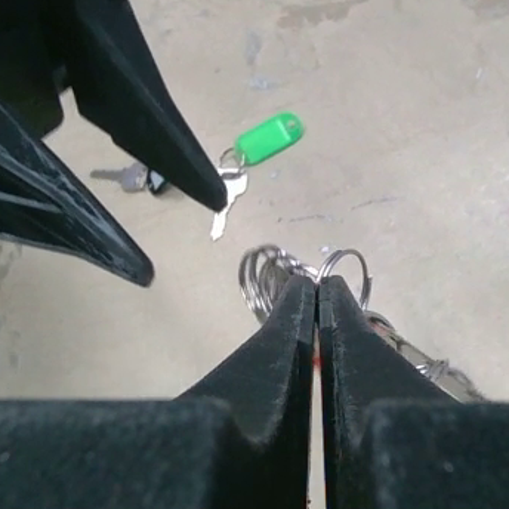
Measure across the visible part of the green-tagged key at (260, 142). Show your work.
True span ~ 4.7 cm
Endpoints: (238, 155), (299, 121)
Span in pixels = sqrt((299 - 238)**2 + (155 - 121)**2) = 70 px
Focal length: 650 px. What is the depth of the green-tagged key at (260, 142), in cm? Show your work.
Distance = focal length * true span / span in pixels = 650 * 4.7 / 70 = 43.6 cm
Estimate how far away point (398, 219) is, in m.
0.384
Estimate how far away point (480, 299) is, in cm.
34.5
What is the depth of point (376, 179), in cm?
40.3
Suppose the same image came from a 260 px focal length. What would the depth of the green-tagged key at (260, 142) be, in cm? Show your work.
Distance = focal length * true span / span in pixels = 260 * 4.7 / 70 = 17.5 cm
